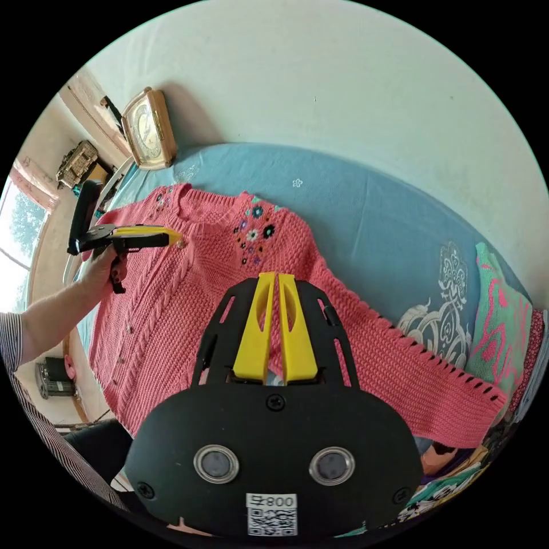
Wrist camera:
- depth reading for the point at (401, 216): 0.208 metres.
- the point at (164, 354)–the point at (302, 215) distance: 0.324 metres.
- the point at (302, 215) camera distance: 0.237 metres.
